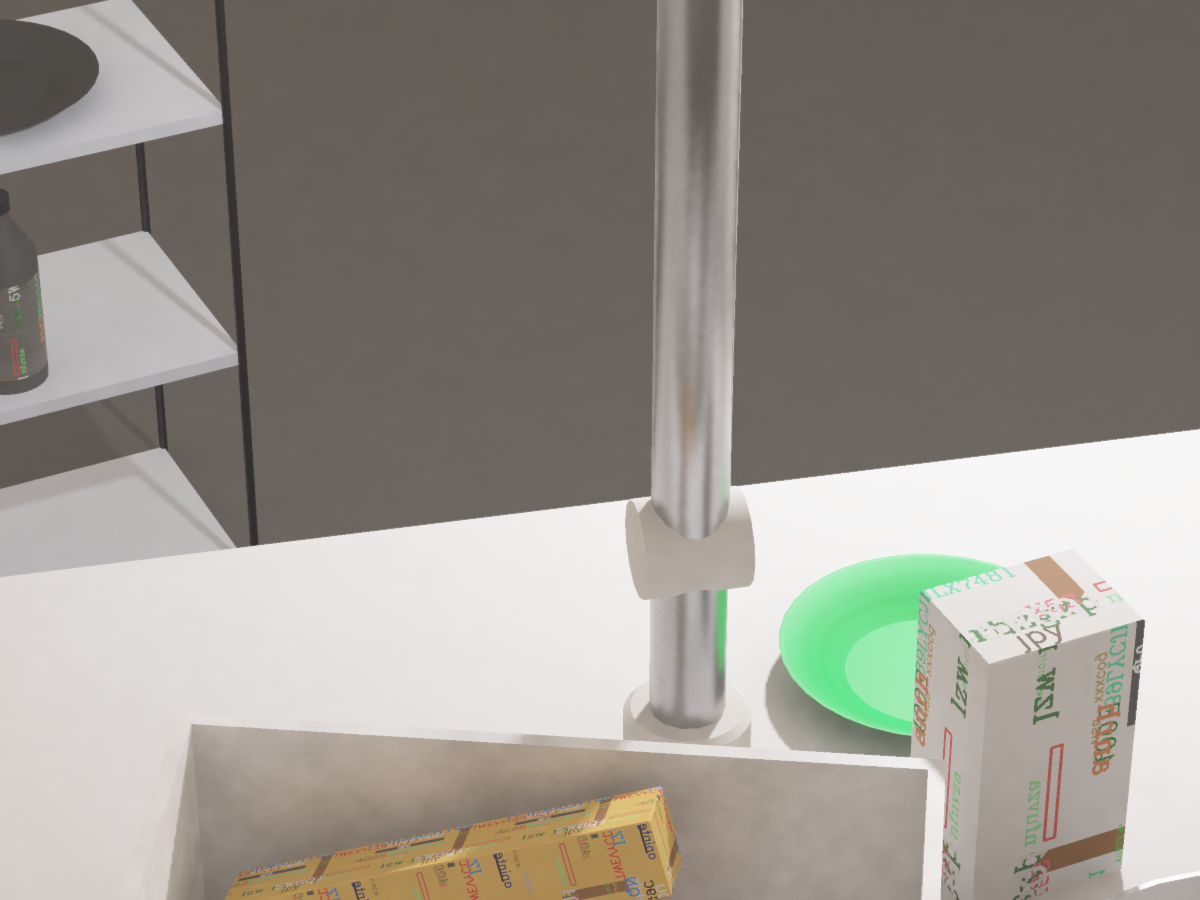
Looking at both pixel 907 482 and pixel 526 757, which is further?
pixel 907 482

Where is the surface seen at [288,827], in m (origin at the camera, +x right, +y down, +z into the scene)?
(-0.156, 0.190, 1.875)

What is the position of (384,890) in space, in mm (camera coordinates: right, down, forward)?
(-104, 213, 1807)

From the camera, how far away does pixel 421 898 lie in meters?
1.806

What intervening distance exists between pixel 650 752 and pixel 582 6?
9.614 feet

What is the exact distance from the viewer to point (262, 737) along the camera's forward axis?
1845 mm

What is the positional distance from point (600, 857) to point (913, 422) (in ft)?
6.962

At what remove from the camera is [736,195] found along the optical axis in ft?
5.952

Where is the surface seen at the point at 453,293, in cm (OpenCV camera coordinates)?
(-16.0, -17.1, 408.9)

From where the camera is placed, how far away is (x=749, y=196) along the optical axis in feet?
13.999

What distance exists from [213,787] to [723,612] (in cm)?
28.4

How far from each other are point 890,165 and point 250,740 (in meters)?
2.576

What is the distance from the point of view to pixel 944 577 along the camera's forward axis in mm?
2126

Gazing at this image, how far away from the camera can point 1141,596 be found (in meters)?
2.139

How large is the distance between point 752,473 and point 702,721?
1820 millimetres

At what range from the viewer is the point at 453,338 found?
4010 mm

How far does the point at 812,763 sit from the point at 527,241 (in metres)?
2.403

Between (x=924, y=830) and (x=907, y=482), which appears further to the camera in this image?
(x=907, y=482)

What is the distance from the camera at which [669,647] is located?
6.408ft

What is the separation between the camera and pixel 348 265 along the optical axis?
162.96 inches
